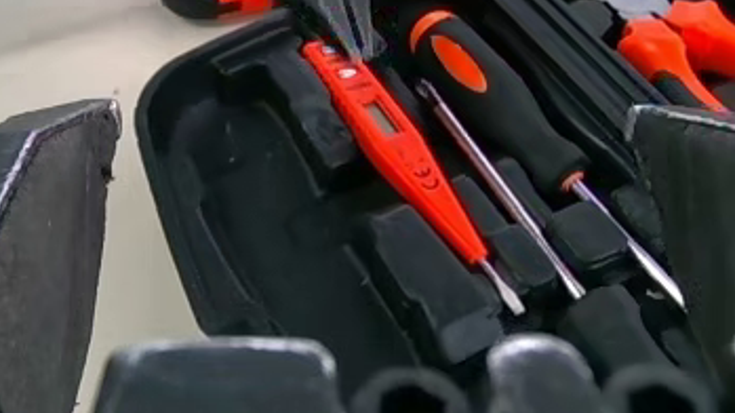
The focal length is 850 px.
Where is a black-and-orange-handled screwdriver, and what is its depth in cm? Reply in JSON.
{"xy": [384, 129], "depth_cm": 27.5}
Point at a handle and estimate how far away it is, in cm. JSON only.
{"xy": [472, 76], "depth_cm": 28.6}
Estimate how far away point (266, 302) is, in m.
0.24
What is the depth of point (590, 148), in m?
0.27
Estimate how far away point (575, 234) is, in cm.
24.5
